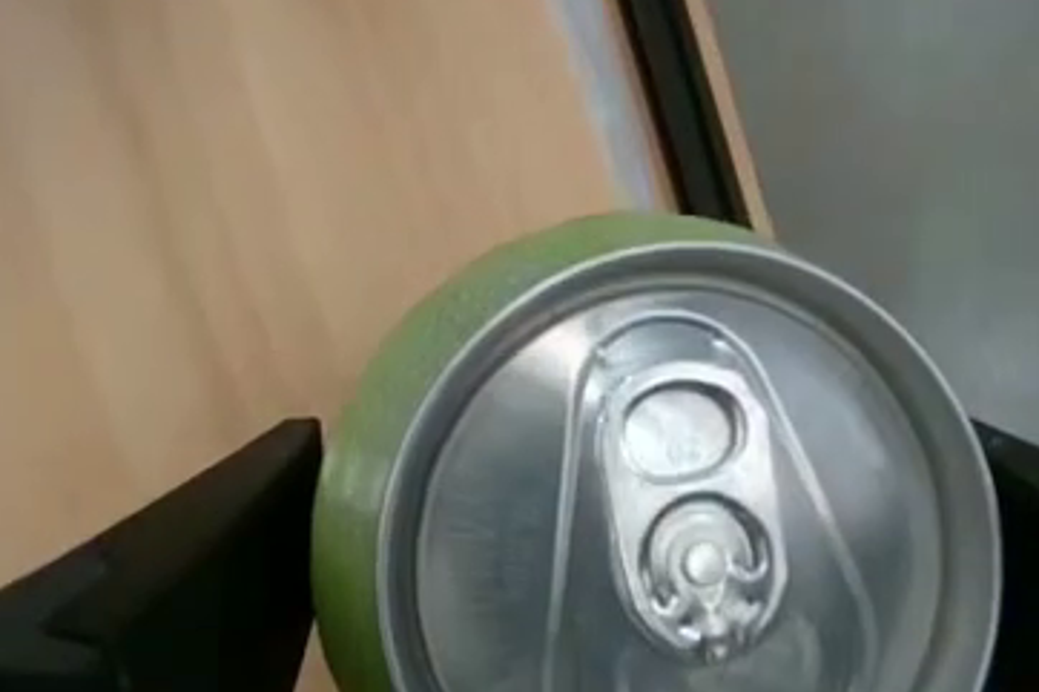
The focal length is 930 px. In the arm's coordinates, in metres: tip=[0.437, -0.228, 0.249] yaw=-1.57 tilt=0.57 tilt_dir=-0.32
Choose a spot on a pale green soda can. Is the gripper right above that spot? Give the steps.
Pale green soda can: at (670, 521)
Where the gripper would land: (628, 477)
Error right in the image ≈ -0.005 m (as if seen from straight overhead; perspective puts the point's pixel right of the landing spot)
Error up in the image ≈ -0.004 m
Image right, in the arm's axes = (cos(yaw), sin(yaw)) = (cos(-1.57), sin(-1.57)) = (0.001, -1.000)
Image up, in the arm's axes = (-sin(yaw), cos(yaw)) = (1.000, 0.001)
Move = error right * image right + error up * image up = -0.005 * (0.001, -1.000) + (-0.004) * (1.000, 0.001) = (-0.004, 0.005) m
New position = tip + move = (0.437, -0.228) + (-0.004, 0.005) = (0.433, -0.223) m
Distance to move = sqrt((-0.004)^2 + 0.005^2) = 0.006 m
Lined up (within 0.02 m)? 0.006 < 0.02, so yes
